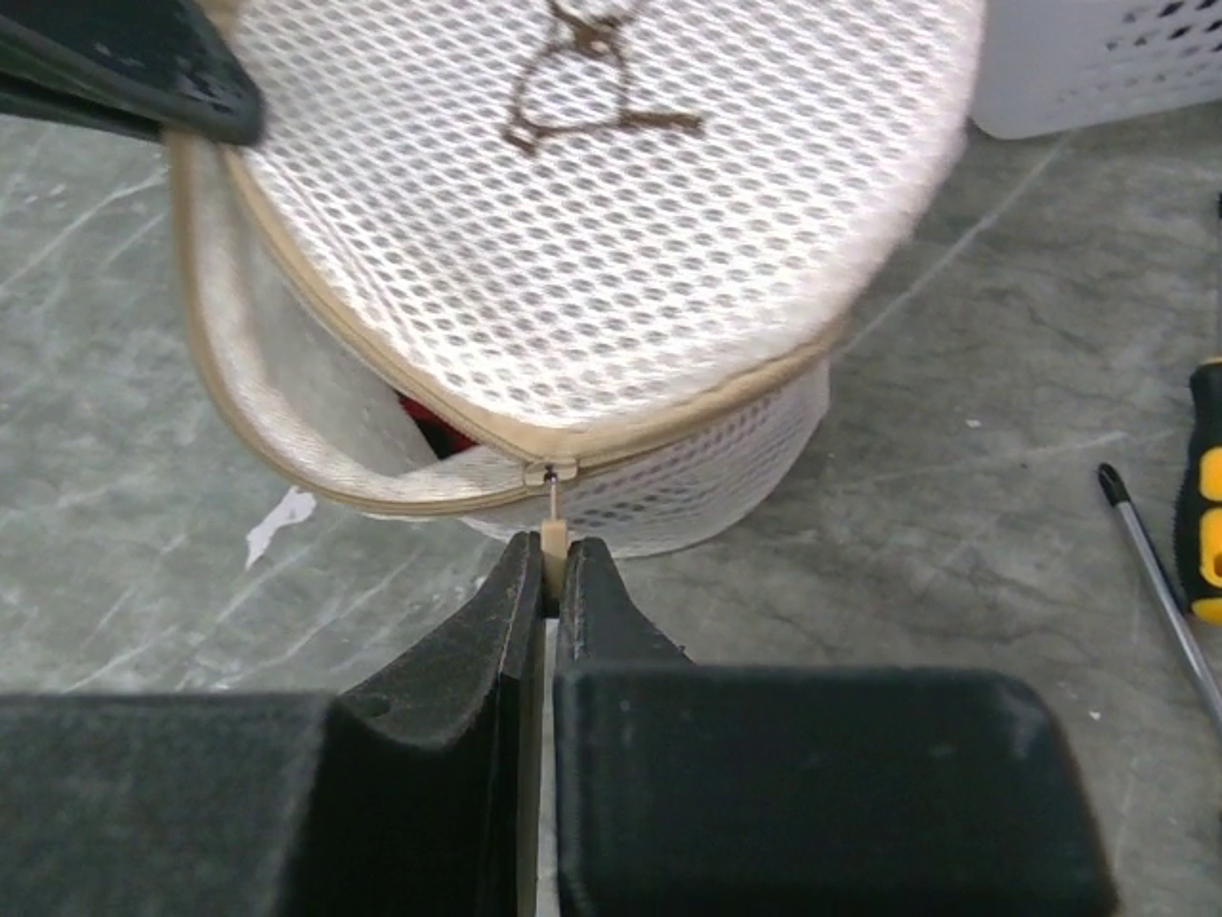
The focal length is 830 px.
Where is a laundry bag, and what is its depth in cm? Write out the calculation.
Location: (548, 230)
Endpoints: (184, 277), (869, 277)
Span in the image = 869 − 184 = 685 px
Physical span ≈ 13.5 cm
Distance from the camera = focal length × physical span / span in the image = 830 × 13.5 / 685 = 16.4 cm
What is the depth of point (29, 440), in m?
0.33
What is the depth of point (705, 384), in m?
0.14
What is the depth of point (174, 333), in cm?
33.9
